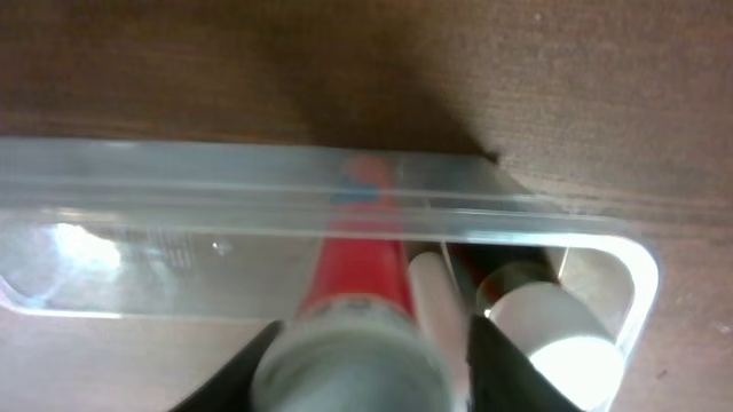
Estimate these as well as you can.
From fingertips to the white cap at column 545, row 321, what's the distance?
4.6cm.
